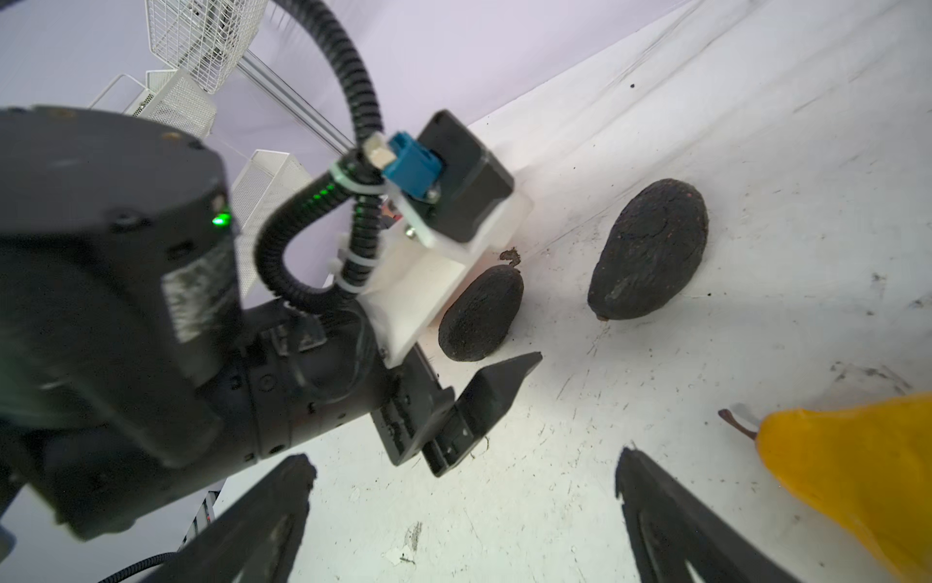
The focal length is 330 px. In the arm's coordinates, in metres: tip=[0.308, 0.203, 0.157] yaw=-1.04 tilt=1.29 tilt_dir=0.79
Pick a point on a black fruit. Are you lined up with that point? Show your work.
Black fruit: pixel (652, 253)
Going straight down, the gripper lands at: (640, 532)
Error right in the picture ≈ 0.065 m
Error up in the picture ≈ 0.117 m
Picture right, in the arm's axes = (cos(yaw), sin(yaw)) = (cos(-1.04), sin(-1.04)) = (0.506, -0.862)
Picture up, in the arm's axes = (-sin(yaw), cos(yaw)) = (0.862, 0.506)
Move = error right * picture right + error up * picture up = 0.065 * (0.506, -0.862) + 0.117 * (0.862, 0.506) = (0.134, 0.003) m
Target = tip + move = (0.308, 0.203) + (0.134, 0.003) = (0.442, 0.206) m
Distance to move = sqrt(0.134^2 + 0.003^2) = 0.134 m
Lined up (within 0.02 m)? 0.134 >= 0.02, so no
